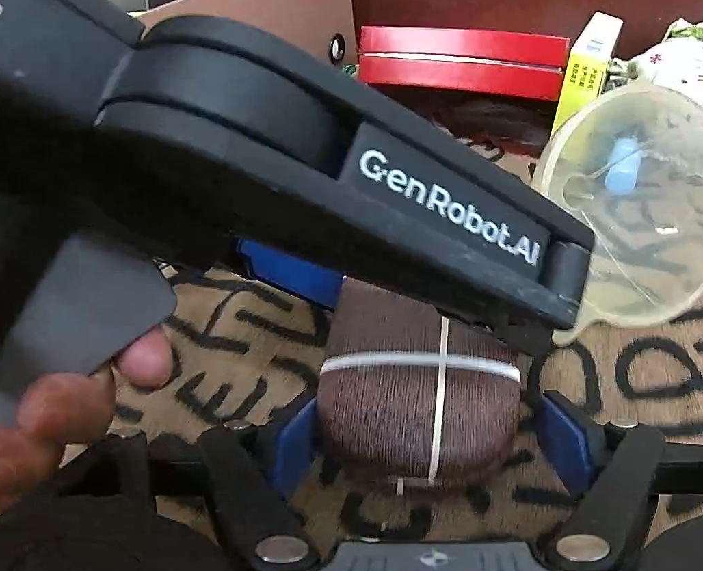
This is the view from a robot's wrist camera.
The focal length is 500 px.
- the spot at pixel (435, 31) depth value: 0.291m
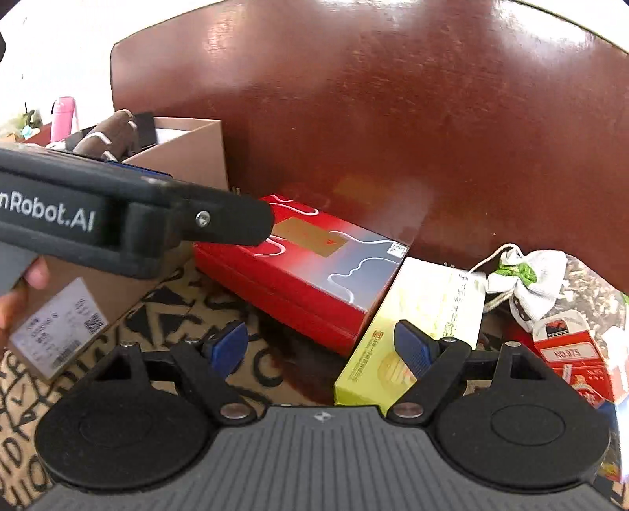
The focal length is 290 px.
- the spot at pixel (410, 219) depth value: 0.207m
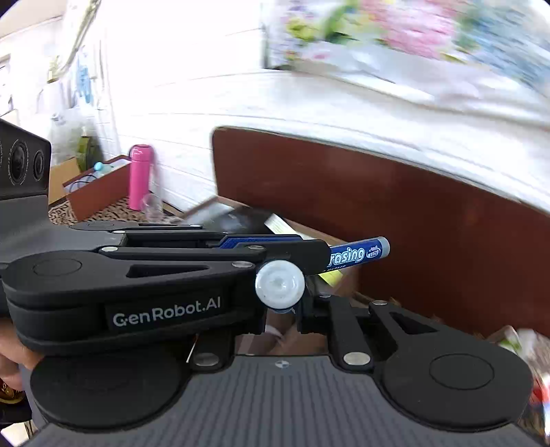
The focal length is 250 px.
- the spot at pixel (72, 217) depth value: 0.700m
